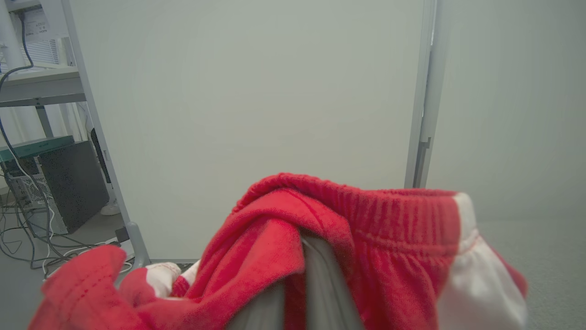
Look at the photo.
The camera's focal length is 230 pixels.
the surface at (191, 244) z distance from camera	84 cm
camera depth of the surface at (189, 76)	64 cm
range to the surface at (338, 60)	61 cm
the surface at (85, 168) camera range	148 cm
the surface at (305, 21) distance from lens	58 cm
